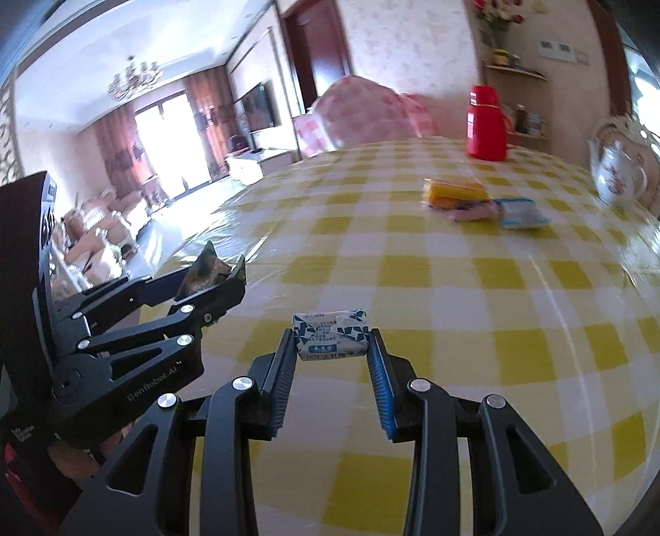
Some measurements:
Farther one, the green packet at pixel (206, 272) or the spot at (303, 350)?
the green packet at pixel (206, 272)
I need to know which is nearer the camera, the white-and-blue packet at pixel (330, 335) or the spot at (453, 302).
the white-and-blue packet at pixel (330, 335)
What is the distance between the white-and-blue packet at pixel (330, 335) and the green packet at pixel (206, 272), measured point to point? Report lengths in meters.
0.102m
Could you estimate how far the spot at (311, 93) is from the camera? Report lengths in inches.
83.1in
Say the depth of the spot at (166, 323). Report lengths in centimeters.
10.1cm
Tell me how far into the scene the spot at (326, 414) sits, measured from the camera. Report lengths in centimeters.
16.3cm
